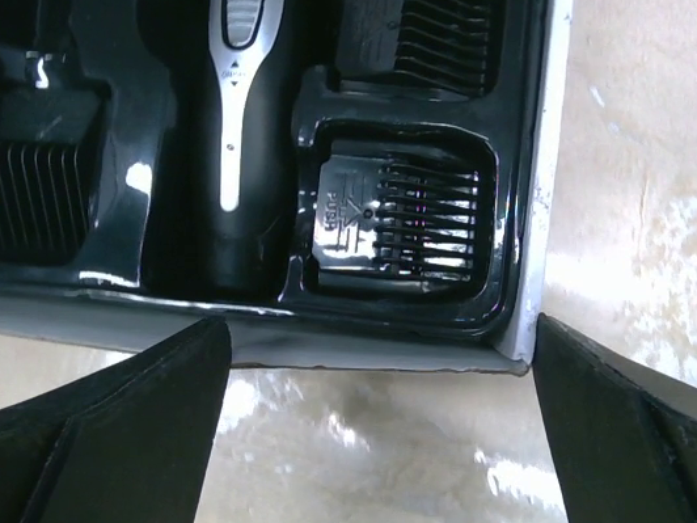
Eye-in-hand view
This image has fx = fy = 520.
Query: From the camera, how far is the surface at (91, 59)?
Result: Around 6.6 inches.
Query: Checking: how far is the surface at (506, 359) from my camera right now?
Result: Around 5.6 inches.
Query: Farther one, the surface at (422, 383) or the surface at (501, 84)?
Result: The surface at (422, 383).
Query: How far is the surface at (422, 383) to the surface at (506, 359)?
Result: Around 2.6 inches.
Query: Estimate how far from the lens the surface at (532, 355) is.
Result: Around 5.5 inches.
Query: Which is closer to where the photo was taken from, the surface at (189, 157) or the surface at (622, 189)?
Result: The surface at (189, 157).
